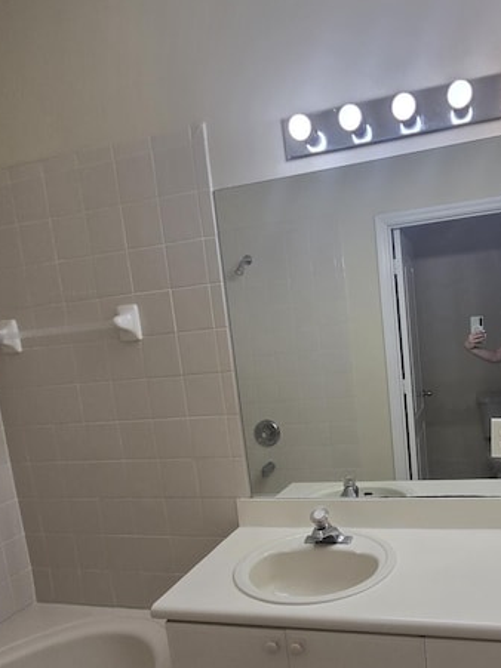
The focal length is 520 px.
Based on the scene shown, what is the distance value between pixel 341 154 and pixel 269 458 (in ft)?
2.90

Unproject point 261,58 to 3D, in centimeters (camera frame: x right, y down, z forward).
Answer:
(5, -72, 155)

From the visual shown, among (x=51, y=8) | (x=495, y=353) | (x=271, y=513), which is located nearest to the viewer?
(x=495, y=353)

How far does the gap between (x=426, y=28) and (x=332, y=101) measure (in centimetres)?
28

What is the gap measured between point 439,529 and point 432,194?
0.90 metres

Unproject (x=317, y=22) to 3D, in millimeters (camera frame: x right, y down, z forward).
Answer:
(194, -789, 1487)

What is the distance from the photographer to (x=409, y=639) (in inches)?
36.3

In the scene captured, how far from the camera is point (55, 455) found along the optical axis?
1868 millimetres

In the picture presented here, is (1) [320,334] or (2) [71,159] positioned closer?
(1) [320,334]

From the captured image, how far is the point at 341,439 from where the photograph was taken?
1493mm

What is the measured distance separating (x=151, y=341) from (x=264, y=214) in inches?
20.3

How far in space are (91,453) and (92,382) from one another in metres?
0.24

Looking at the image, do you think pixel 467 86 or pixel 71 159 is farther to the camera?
pixel 71 159

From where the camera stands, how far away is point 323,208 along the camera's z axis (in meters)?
1.51

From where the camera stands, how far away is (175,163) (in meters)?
1.65

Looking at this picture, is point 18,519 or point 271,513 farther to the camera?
point 18,519

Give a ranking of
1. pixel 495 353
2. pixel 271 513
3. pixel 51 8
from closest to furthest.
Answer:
pixel 495 353, pixel 271 513, pixel 51 8

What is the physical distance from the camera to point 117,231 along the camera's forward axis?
174 centimetres

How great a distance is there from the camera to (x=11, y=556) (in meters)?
1.89

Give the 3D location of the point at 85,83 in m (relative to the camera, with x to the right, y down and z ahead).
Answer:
(-0.46, -0.72, 1.79)

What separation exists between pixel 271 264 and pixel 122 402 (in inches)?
25.8

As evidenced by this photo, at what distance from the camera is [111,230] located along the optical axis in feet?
5.72

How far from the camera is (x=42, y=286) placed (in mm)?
1857
